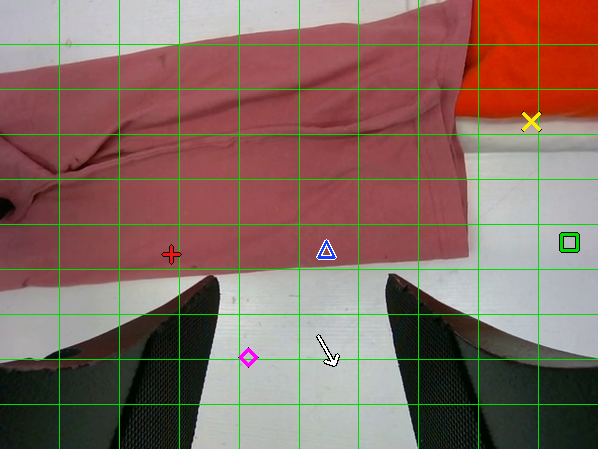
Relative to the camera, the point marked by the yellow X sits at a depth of 286 millimetres.
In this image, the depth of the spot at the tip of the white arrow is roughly 361 millimetres.
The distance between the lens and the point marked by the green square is 317 millimetres.
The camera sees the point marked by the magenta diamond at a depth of 376 millimetres.
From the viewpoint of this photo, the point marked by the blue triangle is 351 millimetres away.
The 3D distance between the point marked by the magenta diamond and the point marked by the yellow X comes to 333 millimetres.
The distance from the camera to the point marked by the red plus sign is 379 millimetres.
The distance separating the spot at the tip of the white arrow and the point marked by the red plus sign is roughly 199 millimetres.
